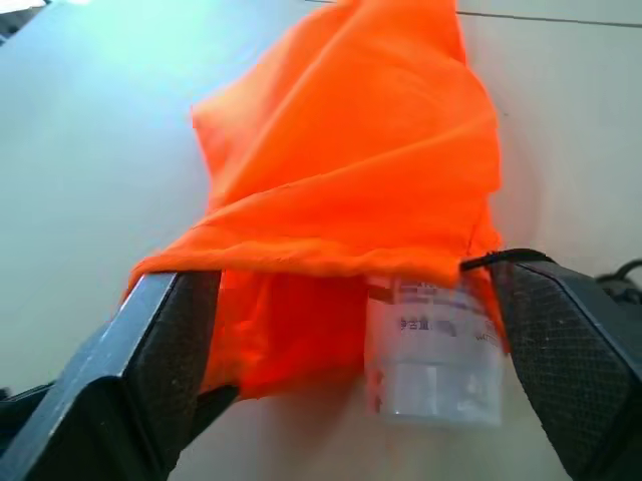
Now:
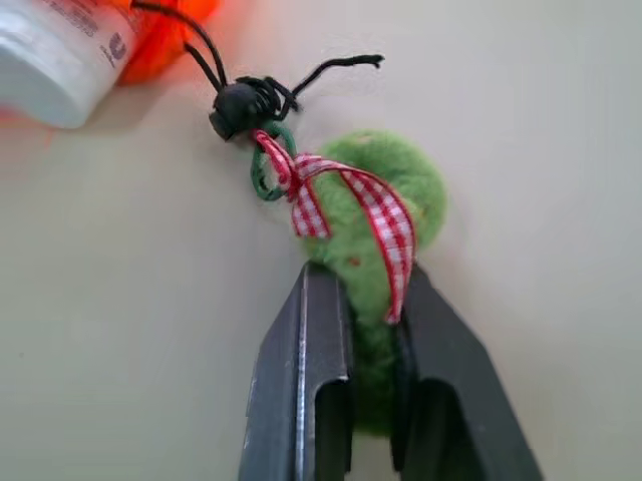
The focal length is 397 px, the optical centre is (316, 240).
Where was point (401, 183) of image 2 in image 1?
out of view
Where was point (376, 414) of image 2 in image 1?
on the gripper
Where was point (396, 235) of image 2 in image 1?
out of view
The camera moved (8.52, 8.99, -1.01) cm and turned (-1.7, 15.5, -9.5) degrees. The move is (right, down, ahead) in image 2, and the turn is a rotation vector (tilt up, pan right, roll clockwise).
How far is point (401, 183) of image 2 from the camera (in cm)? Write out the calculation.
In image 1: out of view, so can't triangulate
Depth by eye ~ 9.1 cm
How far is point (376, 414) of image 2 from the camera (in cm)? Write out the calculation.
In image 1: it moves with the camera, so can't triangulate
Depth by eye ~ 6.9 cm
